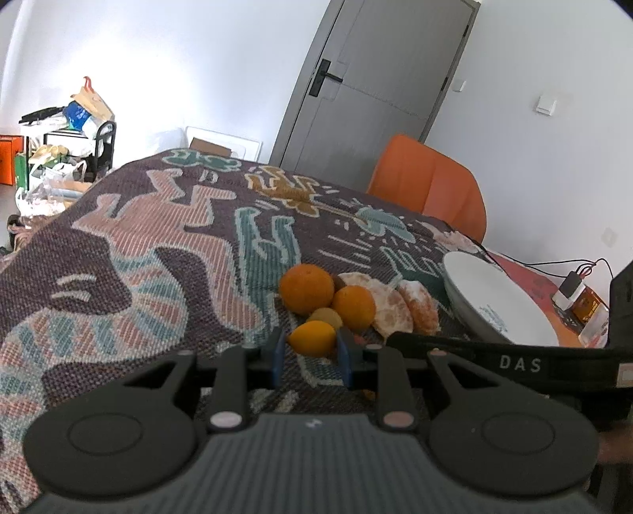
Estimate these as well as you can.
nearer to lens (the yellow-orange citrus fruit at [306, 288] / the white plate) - the yellow-orange citrus fruit
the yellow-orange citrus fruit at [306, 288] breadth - 41 mm
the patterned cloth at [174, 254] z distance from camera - 228 mm
